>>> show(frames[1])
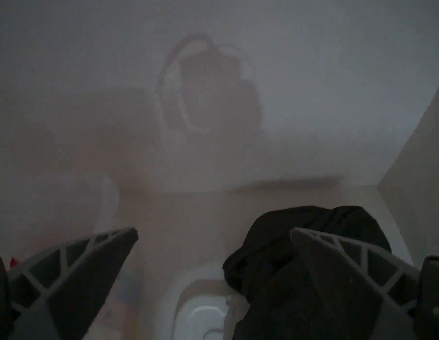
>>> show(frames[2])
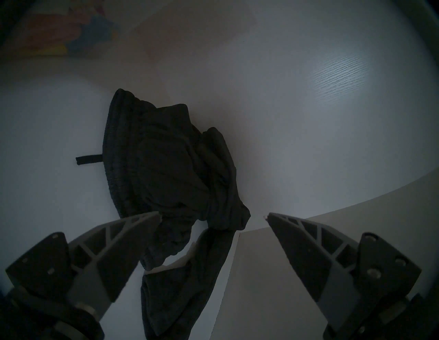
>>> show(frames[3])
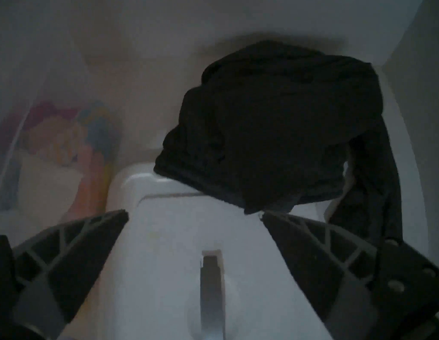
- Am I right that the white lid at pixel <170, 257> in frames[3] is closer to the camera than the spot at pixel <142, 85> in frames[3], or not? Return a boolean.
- true
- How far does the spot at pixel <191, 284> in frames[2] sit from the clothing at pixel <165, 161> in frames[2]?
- 18.2 centimeters
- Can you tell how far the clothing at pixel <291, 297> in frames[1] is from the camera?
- 29.9 centimeters
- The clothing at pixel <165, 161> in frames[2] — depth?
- 22.2 centimeters
